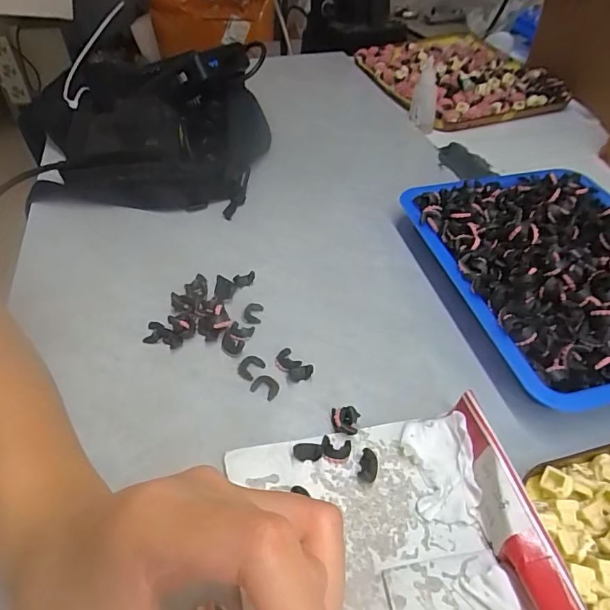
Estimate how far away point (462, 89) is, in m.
0.59
